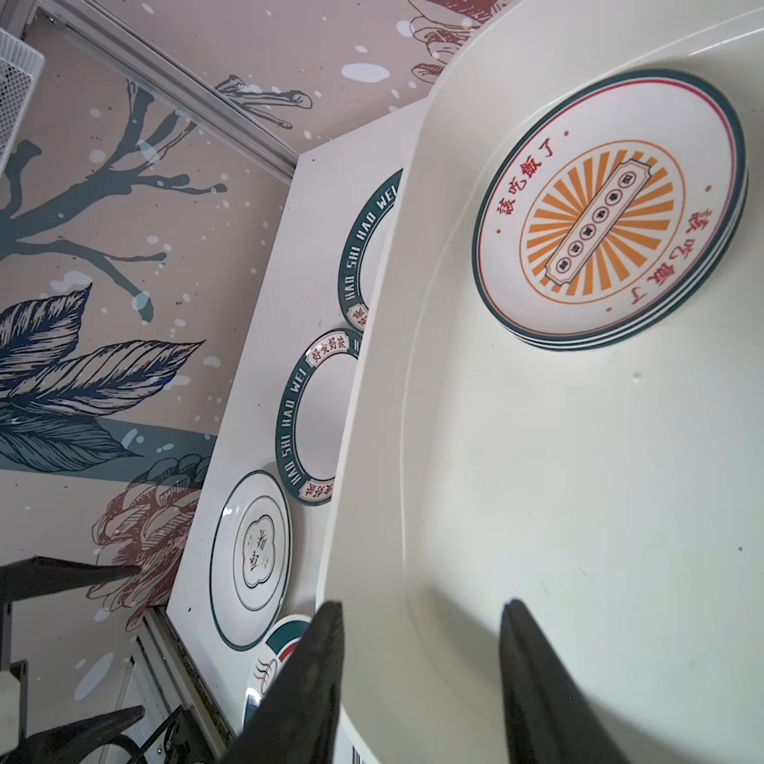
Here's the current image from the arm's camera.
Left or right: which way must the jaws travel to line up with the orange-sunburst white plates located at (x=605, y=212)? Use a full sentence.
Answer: The orange-sunburst white plates located at (x=605, y=212) is positioned to the gripper's right.
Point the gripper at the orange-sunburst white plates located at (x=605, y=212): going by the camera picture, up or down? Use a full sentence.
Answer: Judging by the wrist camera, the tool tip reaches alignment with the orange-sunburst white plates located at (x=605, y=212) by moving up.
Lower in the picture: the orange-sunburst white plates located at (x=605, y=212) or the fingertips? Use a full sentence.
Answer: The fingertips are lower in the picture.
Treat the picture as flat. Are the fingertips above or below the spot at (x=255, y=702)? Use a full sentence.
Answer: In the picture, the fingertips are above the spot at (x=255, y=702).
